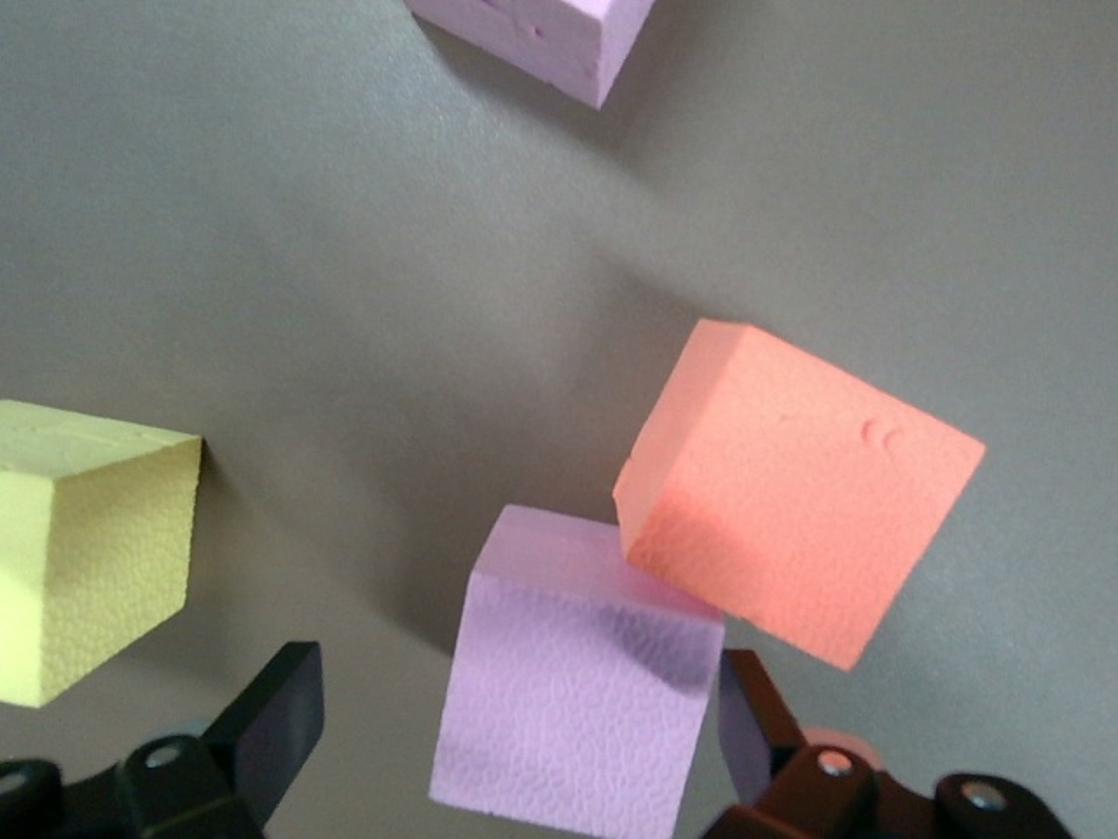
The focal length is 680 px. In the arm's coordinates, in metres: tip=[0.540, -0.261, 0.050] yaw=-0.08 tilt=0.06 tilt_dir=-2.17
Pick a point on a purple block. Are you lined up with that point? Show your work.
Purple block: at (584, 672)
Going straight down, the gripper lands at: (522, 683)
Gap right in the image ≈ 0.014 m
Gap up in the image ≈ 0.007 m
Image right, in the arm's axes = (cos(yaw), sin(yaw)) = (cos(-0.08), sin(-0.08)) = (0.997, -0.080)
Image up, in the arm's axes = (-sin(yaw), cos(yaw)) = (0.080, 0.997)
Move = gap right · image right + gap up · image up = 0.014 · (0.997, -0.080) + 0.007 · (0.080, 0.997) = (0.015, 0.006) m
Goal = tip + move = (0.540, -0.261) + (0.015, 0.006) = (0.555, -0.255) m
Length of the move = √(0.015² + 0.006²) = 0.016 m
Lined up (within 0.02 m)? 0.016 < 0.02, so yes
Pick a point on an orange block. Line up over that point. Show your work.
Orange block: at (786, 490)
Going straight down, the gripper lands at: (522, 683)
Gap right in the image ≈ 0.059 m
Gap up in the image ≈ 0.049 m
Image right, in the arm's axes = (cos(yaw), sin(yaw)) = (cos(-0.08), sin(-0.08)) = (0.997, -0.080)
Image up, in the arm's axes = (-sin(yaw), cos(yaw)) = (0.080, 0.997)
Move = gap right · image right + gap up · image up = 0.059 · (0.997, -0.080) + 0.049 · (0.080, 0.997) = (0.063, 0.044) m
Goal = tip + move = (0.540, -0.261) + (0.063, 0.044) = (0.603, -0.217) m
Length of the move = √(0.063² + 0.044²) = 0.077 m
Lined up before moving (within 0.02 m)? 0.077 ≥ 0.02, so no
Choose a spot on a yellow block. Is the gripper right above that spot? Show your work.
Yellow block: at (98, 490)
Going straight down, the gripper lands at: (522, 683)
Gap right in the image ≈ -0.109 m
Gap up in the image ≈ 0.046 m
Image right, in the arm's axes = (cos(yaw), sin(yaw)) = (cos(-0.08), sin(-0.08)) = (0.997, -0.080)
Image up, in the arm's axes = (-sin(yaw), cos(yaw)) = (0.080, 0.997)
Move = gap right · image right + gap up · image up = -0.109 · (0.997, -0.080) + 0.046 · (0.080, 0.997) = (-0.105, 0.055) m
Goal = tip + move = (0.540, -0.261) + (-0.105, 0.055) = (0.435, -0.206) m
Length of the move = √((-0.105)² + 0.055²) = 0.119 m
Lined up (within 0.02 m)? 0.119 ≥ 0.02, so no
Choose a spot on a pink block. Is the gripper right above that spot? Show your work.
Pink block: at (572, 44)
Going straight down, the gripper lands at: (522, 683)
Gap right in the image ≈ 0.014 m
Gap up in the image ≈ 0.151 m
Image right, in the arm's axes = (cos(yaw), sin(yaw)) = (cos(-0.08), sin(-0.08)) = (0.997, -0.080)
Image up, in the arm's axes = (-sin(yaw), cos(yaw)) = (0.080, 0.997)
Move = gap right · image right + gap up · image up = 0.014 · (0.997, -0.080) + 0.151 · (0.080, 0.997) = (0.026, 0.149) m
Goal = tip + move = (0.540, -0.261) + (0.026, 0.149) = (0.566, -0.112) m
Length of the move = √(0.026² + 0.149²) = 0.151 m
Lined up (within 0.02 m)? 0.151 ≥ 0.02, so no
